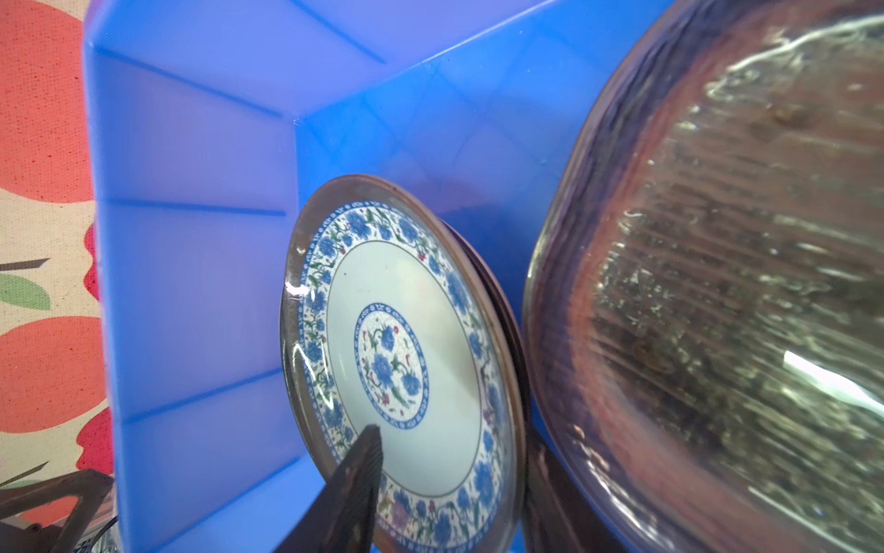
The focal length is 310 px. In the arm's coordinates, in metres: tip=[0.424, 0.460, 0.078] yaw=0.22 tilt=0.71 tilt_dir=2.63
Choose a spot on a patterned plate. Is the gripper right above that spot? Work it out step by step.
Patterned plate: at (397, 344)
Spot straight below the gripper: (469, 417)
Error right in the image ≈ -0.038 m
Error up in the image ≈ 0.018 m
Image right, in the arm's axes = (cos(yaw), sin(yaw)) = (cos(0.22), sin(0.22)) = (0.976, 0.218)
Image up, in the arm's axes = (-sin(yaw), cos(yaw)) = (-0.218, 0.976)
Move = error right × image right + error up × image up = -0.038 × (0.976, 0.218) + 0.018 × (-0.218, 0.976) = (-0.041, 0.009) m
Target = tip + move = (0.424, 0.460) + (-0.041, 0.009) = (0.383, 0.469) m
Distance to move = √((-0.041)² + 0.009²) = 0.042 m
Lined up (within 0.02 m)? 0.042 ≥ 0.02, so no
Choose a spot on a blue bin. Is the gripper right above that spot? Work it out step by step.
Blue bin: at (191, 240)
Spot straight below the gripper: (469, 417)
Error right in the image ≈ -0.153 m
Error up in the image ≈ 0.062 m
Image right, in the arm's axes = (cos(yaw), sin(yaw)) = (cos(0.22), sin(0.22)) = (0.976, 0.218)
Image up, in the arm's axes = (-sin(yaw), cos(yaw)) = (-0.218, 0.976)
Move = error right × image right + error up × image up = -0.153 × (0.976, 0.218) + 0.062 × (-0.218, 0.976) = (-0.163, 0.027) m
Target = tip + move = (0.424, 0.460) + (-0.163, 0.027) = (0.261, 0.487) m
Distance to move = √((-0.163)² + 0.027²) = 0.165 m
Lined up (within 0.02 m)? 0.165 ≥ 0.02, so no
